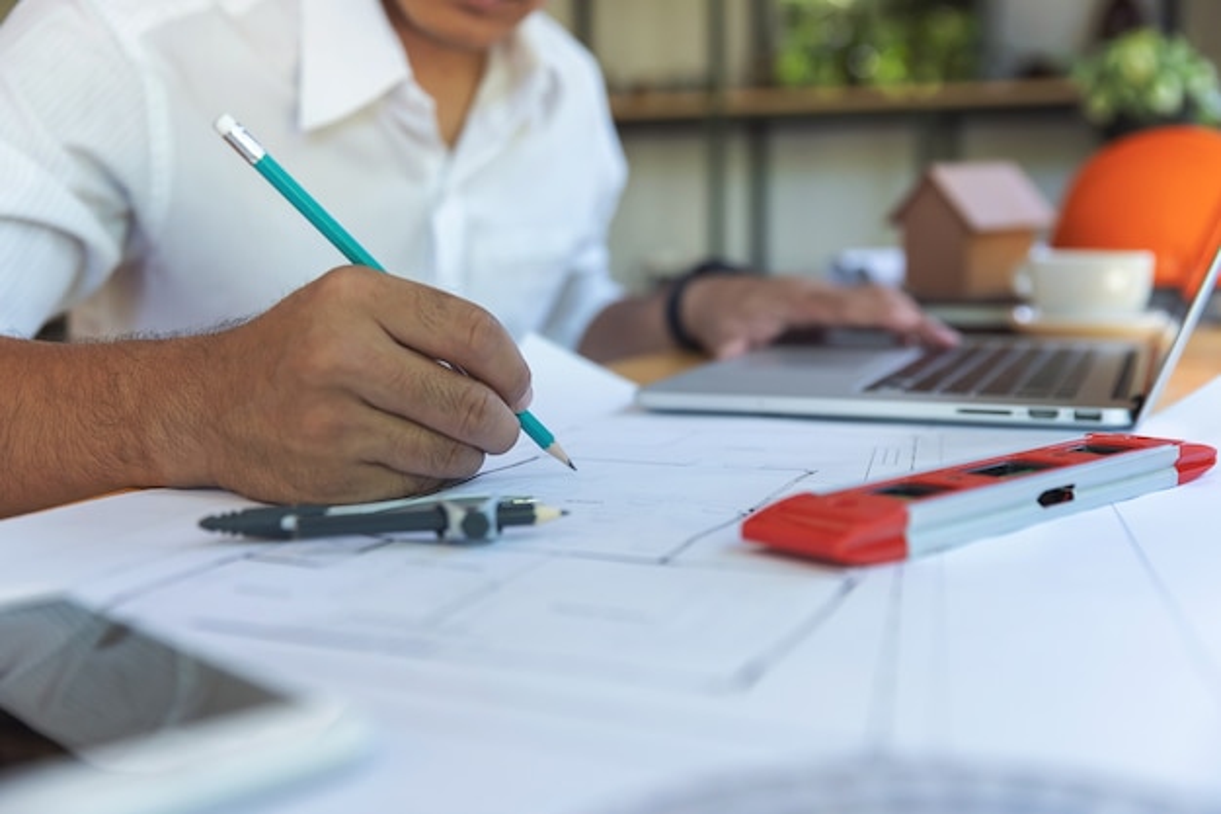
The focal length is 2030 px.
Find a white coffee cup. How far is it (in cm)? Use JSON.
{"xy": [1085, 282], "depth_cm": 166.6}
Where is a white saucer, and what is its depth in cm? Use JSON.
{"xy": [1089, 323], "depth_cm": 165.8}
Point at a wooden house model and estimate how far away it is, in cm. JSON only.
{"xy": [970, 229], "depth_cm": 188.1}
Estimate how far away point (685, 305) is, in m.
1.665
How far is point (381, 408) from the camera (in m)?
1.071
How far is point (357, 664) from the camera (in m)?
0.901
